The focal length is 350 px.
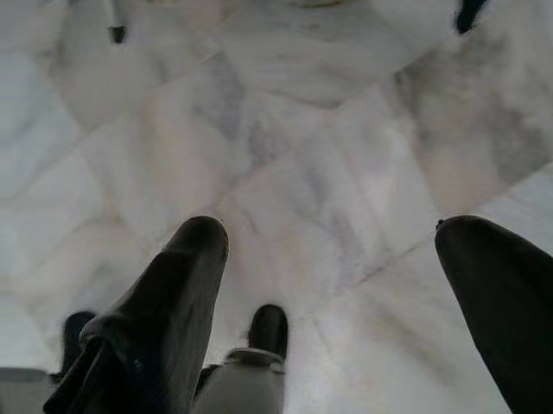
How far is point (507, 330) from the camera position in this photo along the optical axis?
0.239 ft

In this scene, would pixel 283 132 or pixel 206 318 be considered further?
pixel 283 132

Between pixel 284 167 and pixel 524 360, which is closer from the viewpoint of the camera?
pixel 524 360

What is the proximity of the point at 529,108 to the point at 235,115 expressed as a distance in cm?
58.3

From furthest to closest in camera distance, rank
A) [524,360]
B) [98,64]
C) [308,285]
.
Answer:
1. [98,64]
2. [308,285]
3. [524,360]

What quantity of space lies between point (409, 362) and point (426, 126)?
17.68 inches

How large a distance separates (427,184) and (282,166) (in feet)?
0.928

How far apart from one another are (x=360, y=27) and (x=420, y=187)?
0.372 meters

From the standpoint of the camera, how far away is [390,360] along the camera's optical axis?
0.630 meters

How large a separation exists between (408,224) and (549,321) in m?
0.634

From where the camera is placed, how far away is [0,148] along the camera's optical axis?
74.0 cm

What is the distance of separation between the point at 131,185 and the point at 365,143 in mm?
474

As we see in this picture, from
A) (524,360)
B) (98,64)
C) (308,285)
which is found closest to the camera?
(524,360)

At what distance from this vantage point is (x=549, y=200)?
65.8cm

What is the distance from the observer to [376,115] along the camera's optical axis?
27.52 inches

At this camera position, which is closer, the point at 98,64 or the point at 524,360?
the point at 524,360

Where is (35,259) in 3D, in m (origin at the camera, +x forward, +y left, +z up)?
(0.693, 0.479, -0.113)

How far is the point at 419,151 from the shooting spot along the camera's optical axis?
0.683 metres

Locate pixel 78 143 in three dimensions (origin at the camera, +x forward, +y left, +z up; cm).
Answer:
(72.7, 41.4, 12.4)

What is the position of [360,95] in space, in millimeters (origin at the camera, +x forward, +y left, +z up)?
(709, -172, 219)

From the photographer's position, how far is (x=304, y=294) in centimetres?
65.3

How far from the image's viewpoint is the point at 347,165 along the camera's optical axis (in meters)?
0.684

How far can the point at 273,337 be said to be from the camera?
0.610 meters
